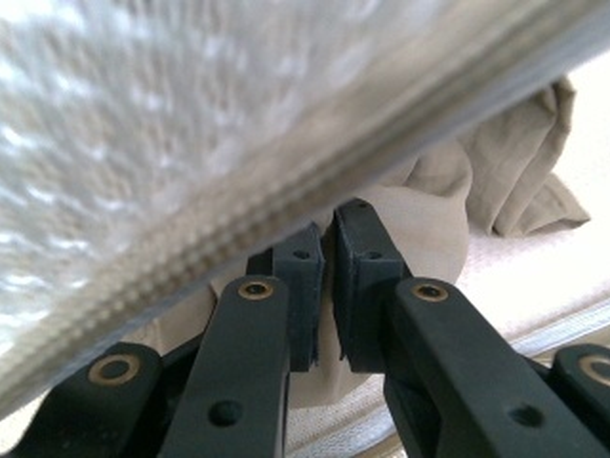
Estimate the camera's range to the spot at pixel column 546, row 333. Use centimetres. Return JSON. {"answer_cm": 13.7}
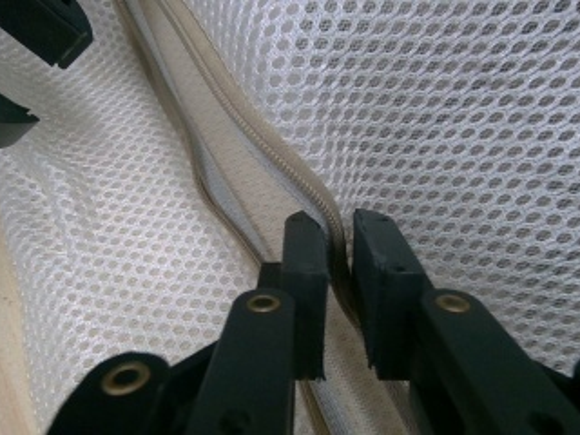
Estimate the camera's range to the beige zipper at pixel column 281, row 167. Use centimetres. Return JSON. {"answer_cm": 11.8}
